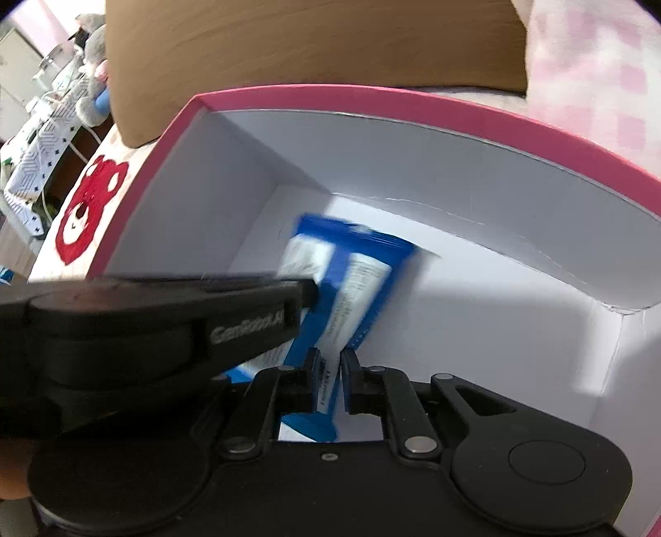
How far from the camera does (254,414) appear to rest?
7.2 cm

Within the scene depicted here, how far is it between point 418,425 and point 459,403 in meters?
0.016

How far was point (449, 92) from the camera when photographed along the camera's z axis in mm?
213

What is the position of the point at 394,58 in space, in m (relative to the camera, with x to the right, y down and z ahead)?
(0.052, -0.181, 0.195)

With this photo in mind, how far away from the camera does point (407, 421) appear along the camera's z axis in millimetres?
70

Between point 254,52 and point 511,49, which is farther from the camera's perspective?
point 254,52

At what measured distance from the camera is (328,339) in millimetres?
150

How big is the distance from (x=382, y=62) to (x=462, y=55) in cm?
6.6

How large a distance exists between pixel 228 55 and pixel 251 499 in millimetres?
354

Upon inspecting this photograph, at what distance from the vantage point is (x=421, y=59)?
0.188m

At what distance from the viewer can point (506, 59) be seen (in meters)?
0.160

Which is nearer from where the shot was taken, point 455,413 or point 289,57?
point 455,413

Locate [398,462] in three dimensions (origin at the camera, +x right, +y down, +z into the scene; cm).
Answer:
(1.4, 3.8, 5.5)

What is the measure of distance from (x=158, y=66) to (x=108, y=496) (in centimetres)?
44.3

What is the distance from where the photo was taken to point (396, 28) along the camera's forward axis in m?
0.168

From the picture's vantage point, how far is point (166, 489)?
42mm

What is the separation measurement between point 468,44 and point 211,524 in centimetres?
27.9

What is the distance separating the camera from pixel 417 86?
22.2 cm

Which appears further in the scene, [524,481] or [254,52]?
[254,52]

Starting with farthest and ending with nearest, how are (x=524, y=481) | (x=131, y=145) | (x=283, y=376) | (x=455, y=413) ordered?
(x=131, y=145) > (x=283, y=376) > (x=455, y=413) > (x=524, y=481)

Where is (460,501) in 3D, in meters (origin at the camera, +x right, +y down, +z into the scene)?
(0.024, 0.040, 0.042)

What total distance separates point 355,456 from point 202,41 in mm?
371

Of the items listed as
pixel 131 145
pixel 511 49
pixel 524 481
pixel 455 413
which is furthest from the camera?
pixel 131 145
